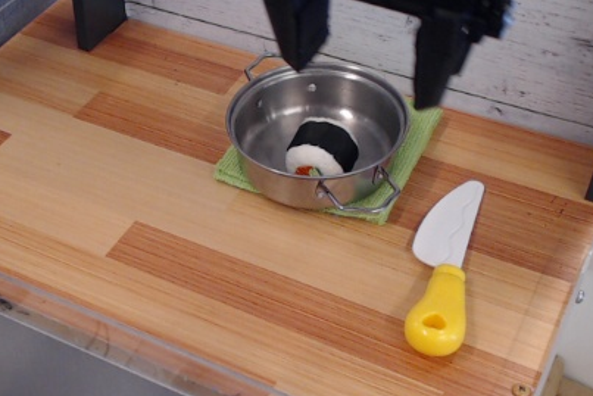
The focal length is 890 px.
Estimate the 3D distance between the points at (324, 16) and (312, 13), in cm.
1.3
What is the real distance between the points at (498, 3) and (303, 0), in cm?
7.6
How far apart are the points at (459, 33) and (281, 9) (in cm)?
7.1
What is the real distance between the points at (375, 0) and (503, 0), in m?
0.045
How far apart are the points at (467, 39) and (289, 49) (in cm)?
7.3
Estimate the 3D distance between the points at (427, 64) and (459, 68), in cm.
3.1
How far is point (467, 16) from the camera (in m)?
0.304
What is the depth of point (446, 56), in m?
0.313
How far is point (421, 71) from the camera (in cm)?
32.6
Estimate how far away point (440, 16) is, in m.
0.302
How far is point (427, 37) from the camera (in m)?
0.311
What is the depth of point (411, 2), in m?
0.316
